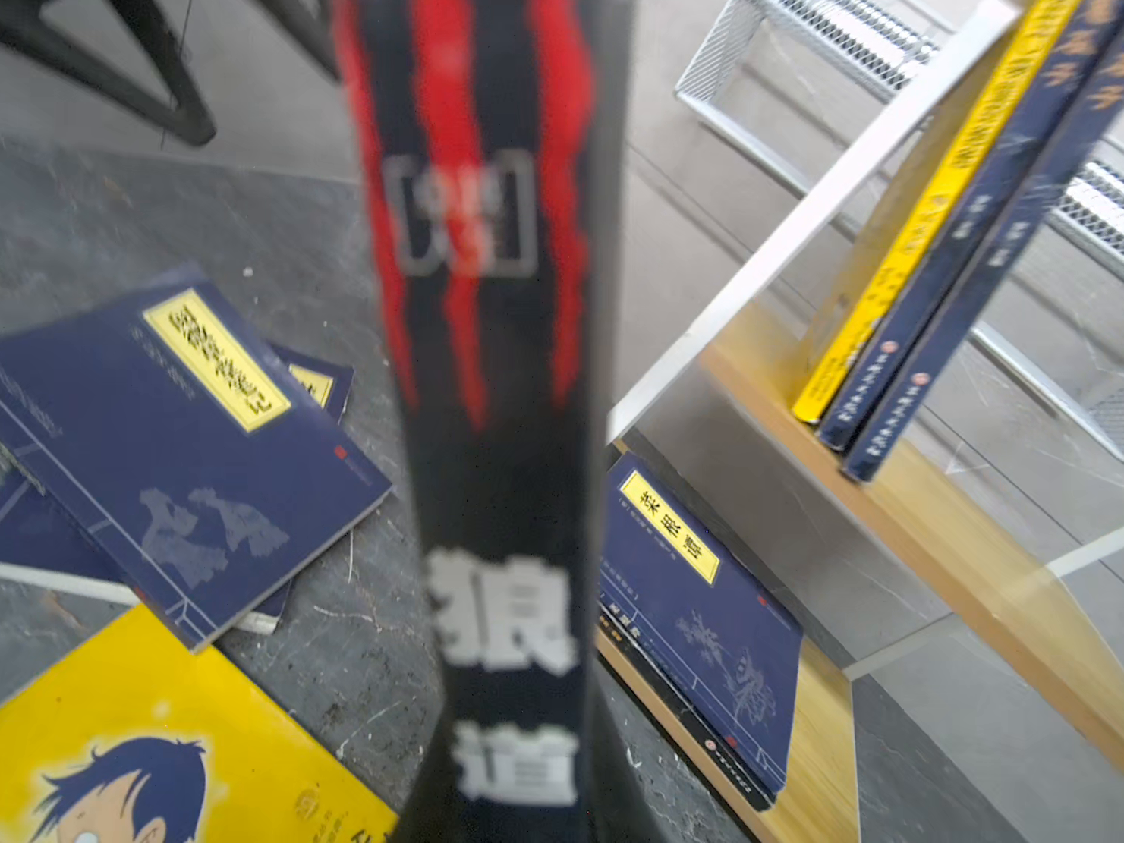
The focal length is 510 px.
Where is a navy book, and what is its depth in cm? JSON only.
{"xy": [141, 404], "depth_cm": 27.2}
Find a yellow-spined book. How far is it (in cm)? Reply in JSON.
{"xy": [141, 746], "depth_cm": 18.8}
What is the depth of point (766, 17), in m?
0.48
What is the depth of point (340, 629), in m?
0.27
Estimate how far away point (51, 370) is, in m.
0.26
